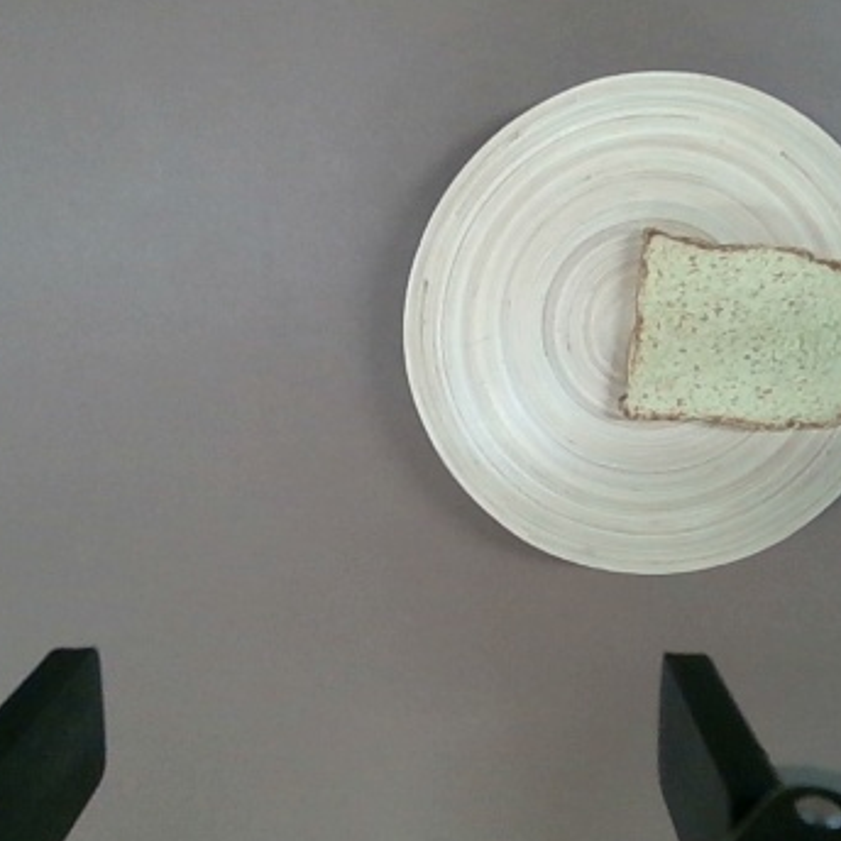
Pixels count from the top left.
<question>Is it a mistake to think the plate at (526, 255) is smaller in real life than the bread at (756, 338)? Format: JSON</question>
<answer>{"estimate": "yes"}</answer>
<question>If a gripper can open just wide enough to grasp the plate at (526, 255), can it open wide enough to grasp the bread at (756, 338)? Format: JSON</question>
<answer>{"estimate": "yes"}</answer>
